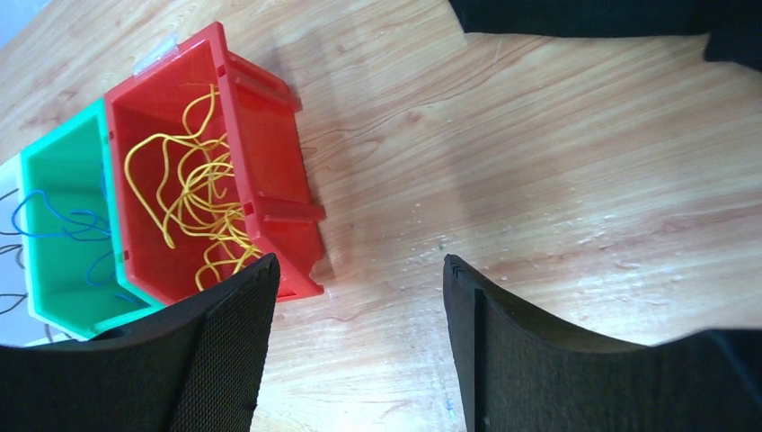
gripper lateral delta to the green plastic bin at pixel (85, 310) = left by 247 mm
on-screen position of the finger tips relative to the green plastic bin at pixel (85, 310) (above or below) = above
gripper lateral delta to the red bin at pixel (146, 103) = left by 168 mm
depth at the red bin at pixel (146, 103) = 289 mm
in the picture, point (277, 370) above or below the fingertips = below
